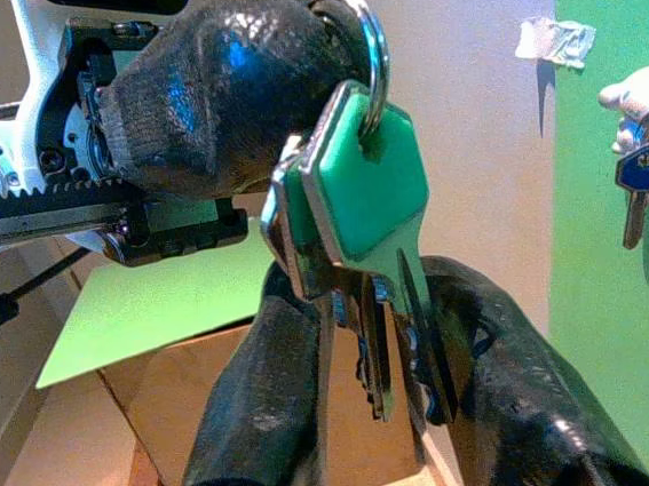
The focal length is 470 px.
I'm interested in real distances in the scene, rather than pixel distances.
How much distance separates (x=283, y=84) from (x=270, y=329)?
37 millimetres

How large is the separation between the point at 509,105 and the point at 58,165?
12.04 inches

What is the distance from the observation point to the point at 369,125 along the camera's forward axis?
0.067 meters

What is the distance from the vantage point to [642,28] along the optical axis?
0.200 metres

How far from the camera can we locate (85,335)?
2.864 feet

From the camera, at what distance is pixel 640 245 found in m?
0.234

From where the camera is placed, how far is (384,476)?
941 millimetres

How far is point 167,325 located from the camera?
0.836 meters

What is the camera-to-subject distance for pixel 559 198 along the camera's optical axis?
0.294m

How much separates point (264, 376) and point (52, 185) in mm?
82

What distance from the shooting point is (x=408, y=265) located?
2.87 inches

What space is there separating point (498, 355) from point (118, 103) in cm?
8.2

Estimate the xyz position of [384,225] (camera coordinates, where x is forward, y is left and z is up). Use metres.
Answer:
(0.069, -0.009, 0.003)

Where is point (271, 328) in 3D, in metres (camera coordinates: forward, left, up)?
(0.071, 0.008, -0.013)

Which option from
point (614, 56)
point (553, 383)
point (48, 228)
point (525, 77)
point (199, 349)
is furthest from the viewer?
point (199, 349)

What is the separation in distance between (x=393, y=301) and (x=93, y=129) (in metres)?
0.102

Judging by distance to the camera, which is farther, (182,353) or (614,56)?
(182,353)

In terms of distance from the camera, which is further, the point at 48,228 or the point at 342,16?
the point at 48,228

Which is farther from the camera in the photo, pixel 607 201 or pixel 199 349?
pixel 199 349

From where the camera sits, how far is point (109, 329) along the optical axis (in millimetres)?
868

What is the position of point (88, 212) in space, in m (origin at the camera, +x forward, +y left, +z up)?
(0.114, 0.058, 0.008)

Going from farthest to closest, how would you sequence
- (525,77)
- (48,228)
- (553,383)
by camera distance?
(525,77) > (48,228) > (553,383)

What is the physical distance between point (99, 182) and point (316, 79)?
74mm
